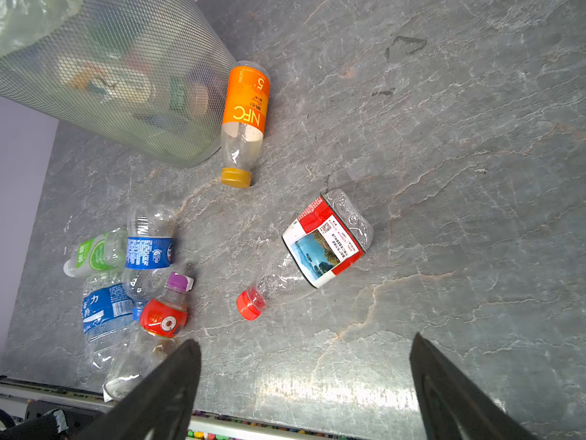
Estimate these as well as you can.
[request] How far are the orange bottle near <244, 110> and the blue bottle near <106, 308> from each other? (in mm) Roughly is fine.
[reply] 324 millimeters
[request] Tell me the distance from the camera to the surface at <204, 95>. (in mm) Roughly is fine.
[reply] 343 millimeters
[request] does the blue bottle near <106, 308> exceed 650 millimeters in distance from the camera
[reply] No
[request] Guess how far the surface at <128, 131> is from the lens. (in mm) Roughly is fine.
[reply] 324 millimeters
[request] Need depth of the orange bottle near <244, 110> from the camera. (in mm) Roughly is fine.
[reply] 329 millimeters
